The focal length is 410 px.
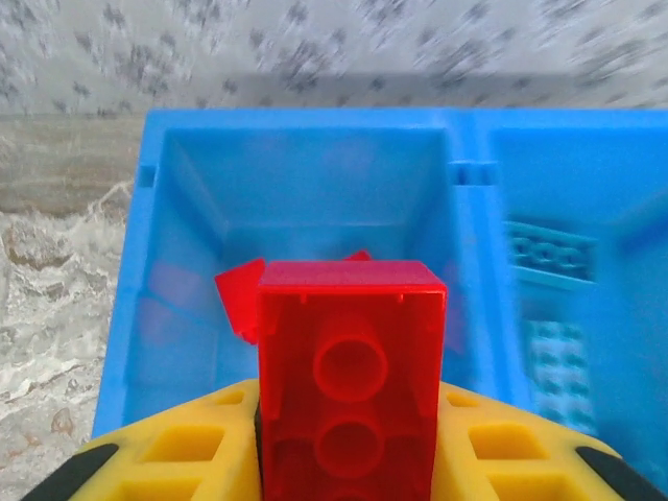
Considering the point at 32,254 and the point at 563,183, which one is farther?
the point at 32,254

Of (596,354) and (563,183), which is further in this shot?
(596,354)

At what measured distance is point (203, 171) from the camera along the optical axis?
0.221m

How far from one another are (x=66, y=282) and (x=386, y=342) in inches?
11.44

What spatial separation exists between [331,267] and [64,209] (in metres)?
0.303

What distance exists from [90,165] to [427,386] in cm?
33.1

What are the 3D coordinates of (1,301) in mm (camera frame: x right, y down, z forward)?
(-229, 34, 275)

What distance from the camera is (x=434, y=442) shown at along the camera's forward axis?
6.7cm

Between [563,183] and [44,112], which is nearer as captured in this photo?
[563,183]

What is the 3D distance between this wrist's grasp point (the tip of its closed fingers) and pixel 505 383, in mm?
87

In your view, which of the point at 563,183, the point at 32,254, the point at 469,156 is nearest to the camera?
the point at 469,156

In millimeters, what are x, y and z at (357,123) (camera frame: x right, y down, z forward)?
(9, -60, 193)

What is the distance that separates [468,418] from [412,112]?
157 millimetres

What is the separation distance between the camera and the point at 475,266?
0.169m

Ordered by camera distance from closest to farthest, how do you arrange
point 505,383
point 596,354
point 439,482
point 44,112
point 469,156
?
point 439,482 → point 505,383 → point 469,156 → point 596,354 → point 44,112

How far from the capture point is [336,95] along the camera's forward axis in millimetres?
332

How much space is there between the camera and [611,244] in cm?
28.9

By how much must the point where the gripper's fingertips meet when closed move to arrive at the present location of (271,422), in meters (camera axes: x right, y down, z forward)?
(-0.012, -0.007, -0.025)

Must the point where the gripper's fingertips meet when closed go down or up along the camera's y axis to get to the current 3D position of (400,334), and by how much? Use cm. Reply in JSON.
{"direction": "up", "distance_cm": 2.2}

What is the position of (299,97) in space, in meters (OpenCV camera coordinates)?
(-0.033, -0.125, 0.333)

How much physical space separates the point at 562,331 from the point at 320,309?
9.29 inches

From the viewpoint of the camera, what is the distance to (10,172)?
0.309 m

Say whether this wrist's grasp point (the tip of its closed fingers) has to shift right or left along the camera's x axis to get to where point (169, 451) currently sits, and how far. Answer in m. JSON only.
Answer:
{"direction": "left", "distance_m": 0.029}

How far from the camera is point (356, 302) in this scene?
0.211 feet

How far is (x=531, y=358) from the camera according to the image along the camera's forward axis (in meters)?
0.243

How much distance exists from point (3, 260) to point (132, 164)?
0.360 feet

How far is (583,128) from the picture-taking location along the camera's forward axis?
0.194m
